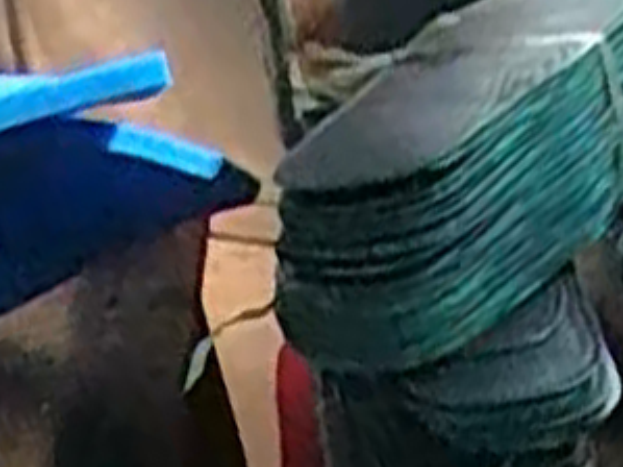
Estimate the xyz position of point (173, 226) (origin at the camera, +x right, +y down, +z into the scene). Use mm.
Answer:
(-113, -6, 1342)

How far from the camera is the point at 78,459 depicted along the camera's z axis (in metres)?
1.16

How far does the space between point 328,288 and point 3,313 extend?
82.2 centimetres

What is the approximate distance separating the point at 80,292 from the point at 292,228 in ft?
2.69

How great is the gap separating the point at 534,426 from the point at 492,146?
95mm

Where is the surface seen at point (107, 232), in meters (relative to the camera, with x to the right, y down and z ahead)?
(-0.163, -0.001, 1.299)

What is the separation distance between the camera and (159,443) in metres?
1.20

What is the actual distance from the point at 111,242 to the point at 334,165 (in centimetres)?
81.3

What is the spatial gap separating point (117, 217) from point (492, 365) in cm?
73.2

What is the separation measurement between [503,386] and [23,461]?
0.67 metres

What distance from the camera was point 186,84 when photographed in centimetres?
278.0

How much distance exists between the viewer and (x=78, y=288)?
1.35 metres

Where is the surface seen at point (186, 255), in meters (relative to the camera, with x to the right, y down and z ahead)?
(-0.103, 0.018, 1.341)

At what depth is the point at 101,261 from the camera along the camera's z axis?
52.89 inches

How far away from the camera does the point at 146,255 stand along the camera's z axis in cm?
135.9

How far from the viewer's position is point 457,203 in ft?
1.78

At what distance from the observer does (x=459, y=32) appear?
692mm

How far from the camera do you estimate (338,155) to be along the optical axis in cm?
53.7
